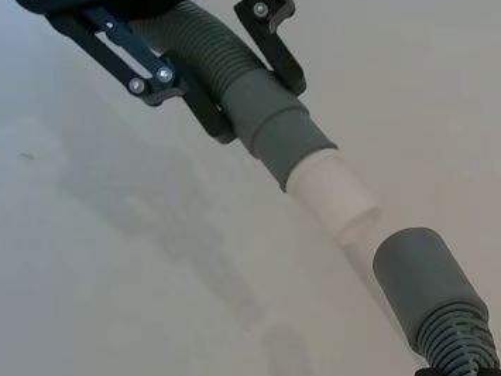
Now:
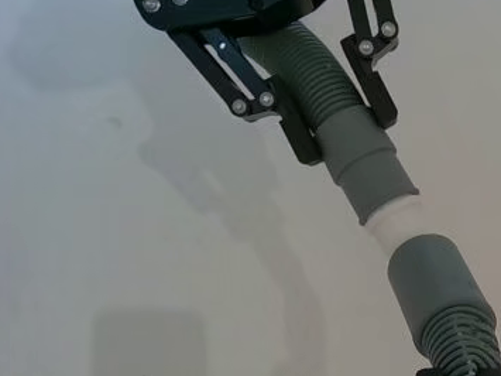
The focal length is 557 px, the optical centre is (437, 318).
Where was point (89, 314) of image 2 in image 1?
[12, 347]
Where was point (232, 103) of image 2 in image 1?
[128, 83]
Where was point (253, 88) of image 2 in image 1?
[149, 65]
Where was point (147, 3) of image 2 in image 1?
out of view
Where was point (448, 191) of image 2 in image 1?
[381, 187]
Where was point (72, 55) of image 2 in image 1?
out of view
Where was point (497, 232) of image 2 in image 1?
[436, 220]
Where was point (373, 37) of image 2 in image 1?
out of view
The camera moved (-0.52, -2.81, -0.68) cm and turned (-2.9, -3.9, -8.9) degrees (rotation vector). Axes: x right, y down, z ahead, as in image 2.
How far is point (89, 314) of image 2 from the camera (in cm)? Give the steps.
Same point in image 1: (12, 347)
Lens distortion: too large to triangulate
Depth by eye ≈ 28.5 cm
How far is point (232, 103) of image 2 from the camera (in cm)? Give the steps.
Same point in image 1: (128, 83)
Lens distortion: small
Corrected for the turn = (128, 83) rotated by (2.9, 3.9, 8.9) degrees = (210, 15)
Parallax in y = 15 − 103 = -88 px
Pixels from centre = 15 − 318 = -303 px
Depth = (focal length × move down − pixels from centre × move ahead) / parallax = (557 × (-2.81) − (-303) × (-0.68)) / (-88) = (-1565.17 − 206.04) / (-88) = -1771.21 / (-88) = 20.1 cm
